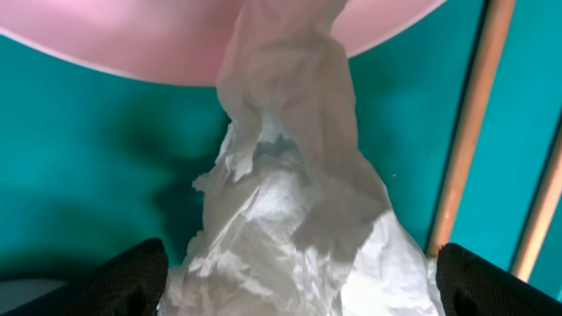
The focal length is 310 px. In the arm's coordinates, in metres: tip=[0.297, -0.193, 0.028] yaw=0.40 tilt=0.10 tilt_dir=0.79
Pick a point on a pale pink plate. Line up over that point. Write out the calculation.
Pale pink plate: at (143, 23)
Spot straight below the gripper: (300, 255)
Gap right in the picture ~ -0.043 m
Gap up in the picture ~ 0.066 m
Picture right, in the arm's axes = (cos(yaw), sin(yaw)) = (cos(0.40), sin(0.40)) = (0.921, 0.389)
Picture up, in the arm's axes = (-sin(yaw), cos(yaw)) = (-0.389, 0.921)
Move = gap right * picture right + gap up * picture up = -0.043 * (0.921, 0.389) + 0.066 * (-0.389, 0.921) = (-0.065, 0.044) m
New position = tip + move = (0.297, -0.193) + (-0.065, 0.044) = (0.232, -0.149) m
Distance to move = sqrt((-0.065)**2 + 0.044**2) = 0.078 m
Lined up before moving (within 0.02 m)? 0.078 >= 0.02, so no
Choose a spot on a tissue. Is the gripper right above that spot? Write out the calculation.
Tissue: at (294, 231)
Spot straight below the gripper: (300, 255)
Gap right in the picture ~ -0.001 m
Gap up in the picture ~ 0.010 m
Picture right, in the arm's axes = (cos(yaw), sin(yaw)) = (cos(0.40), sin(0.40)) = (0.921, 0.389)
Picture up, in the arm's axes = (-sin(yaw), cos(yaw)) = (-0.389, 0.921)
Move = gap right * picture right + gap up * picture up = -0.001 * (0.921, 0.389) + 0.010 * (-0.389, 0.921) = (-0.005, 0.009) m
New position = tip + move = (0.297, -0.193) + (-0.005, 0.009) = (0.292, -0.184) m
Distance to move = sqrt((-0.005)**2 + 0.009**2) = 0.010 m
Lined up (within 0.02 m)? 0.010 < 0.02, so yes
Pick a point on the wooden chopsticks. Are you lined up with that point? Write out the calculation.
Wooden chopsticks: at (473, 128)
Spot straight below the gripper: (300, 255)
Gap right in the picture ~ 0.066 m
Gap up in the picture ~ 0.031 m
Picture right, in the arm's axes = (cos(yaw), sin(yaw)) = (cos(0.40), sin(0.40)) = (0.921, 0.389)
Picture up, in the arm's axes = (-sin(yaw), cos(yaw)) = (-0.389, 0.921)
Move = gap right * picture right + gap up * picture up = 0.066 * (0.921, 0.389) + 0.031 * (-0.389, 0.921) = (0.049, 0.054) m
New position = tip + move = (0.297, -0.193) + (0.049, 0.054) = (0.346, -0.139) m
Distance to move = sqrt(0.049**2 + 0.054**2) = 0.073 m
Lined up (within 0.02 m)? 0.073 >= 0.02, so no
